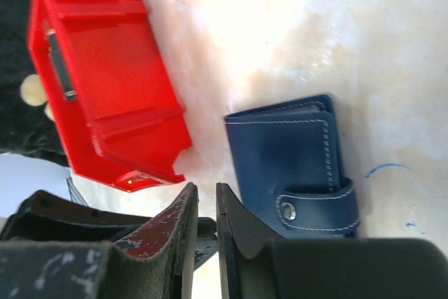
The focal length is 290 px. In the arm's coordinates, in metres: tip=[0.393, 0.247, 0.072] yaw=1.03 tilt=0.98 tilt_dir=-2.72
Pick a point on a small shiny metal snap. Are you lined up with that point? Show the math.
Small shiny metal snap: at (287, 209)
Where the gripper would land if lowered straight down: (259, 166)
Offset right in the image ≈ 0.026 m
Offset up in the image ≈ -0.014 m
Image right, in the arm's axes = (cos(yaw), sin(yaw)) = (cos(1.03), sin(1.03)) = (0.515, 0.857)
Image up, in the arm's axes = (-sin(yaw), cos(yaw)) = (-0.857, 0.515)
Move = offset right · image right + offset up · image up = 0.026 · (0.515, 0.857) + (-0.014) · (-0.857, 0.515) = (0.025, 0.015) m
New position = tip + move = (0.393, 0.247) + (0.025, 0.015) = (0.418, 0.262) m
Length of the move = √(0.025² + 0.015²) = 0.029 m
Lined up (within 0.02 m)? 0.029 ≥ 0.02, so no
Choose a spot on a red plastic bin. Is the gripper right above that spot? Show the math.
Red plastic bin: at (122, 129)
Where the gripper would land if lowered straight down: (259, 166)
Offset right in the image ≈ -0.093 m
Offset up in the image ≈ 0.007 m
Image right, in the arm's axes = (cos(yaw), sin(yaw)) = (cos(1.03), sin(1.03)) = (0.515, 0.857)
Image up, in the arm's axes = (-sin(yaw), cos(yaw)) = (-0.857, 0.515)
Move = offset right · image right + offset up · image up = -0.093 · (0.515, 0.857) + 0.007 · (-0.857, 0.515) = (-0.054, -0.076) m
New position = tip + move = (0.393, 0.247) + (-0.054, -0.076) = (0.339, 0.171) m
Length of the move = √((-0.054)² + (-0.076)²) = 0.093 m
Lined up (within 0.02 m)? 0.093 ≥ 0.02, so no
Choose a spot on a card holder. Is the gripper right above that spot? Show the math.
Card holder: at (296, 187)
Where the gripper would land if lowered straight down: (259, 166)
Offset right in the image ≈ 0.026 m
Offset up in the image ≈ -0.002 m
Image right, in the arm's axes = (cos(yaw), sin(yaw)) = (cos(1.03), sin(1.03)) = (0.515, 0.857)
Image up, in the arm's axes = (-sin(yaw), cos(yaw)) = (-0.857, 0.515)
Move = offset right · image right + offset up · image up = 0.026 · (0.515, 0.857) + (-0.002) · (-0.857, 0.515) = (0.015, 0.021) m
New position = tip + move = (0.393, 0.247) + (0.015, 0.021) = (0.408, 0.268) m
Length of the move = √(0.015² + 0.021²) = 0.026 m
Lined up (within 0.02 m)? 0.026 ≥ 0.02, so no
